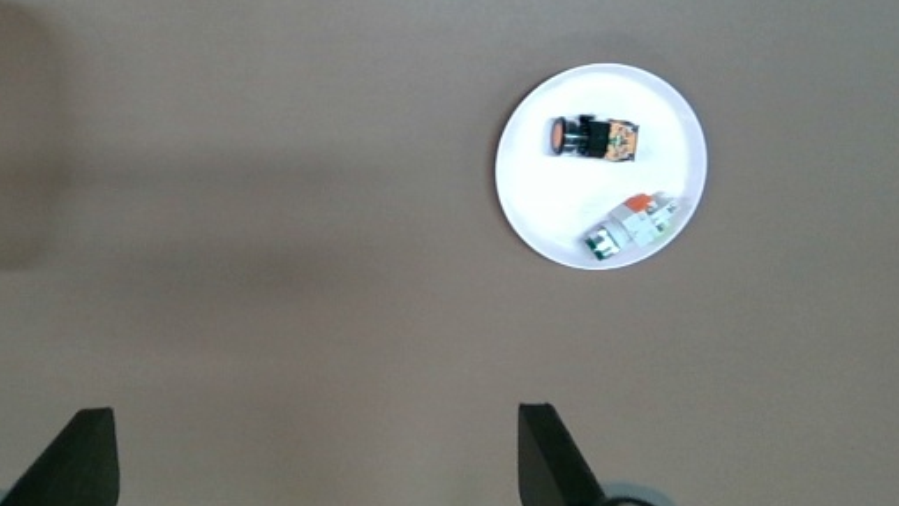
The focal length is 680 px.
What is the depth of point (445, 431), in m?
0.665
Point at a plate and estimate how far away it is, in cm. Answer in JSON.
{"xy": [556, 198], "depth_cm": 62.1}
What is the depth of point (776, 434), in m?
0.653
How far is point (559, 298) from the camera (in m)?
0.640
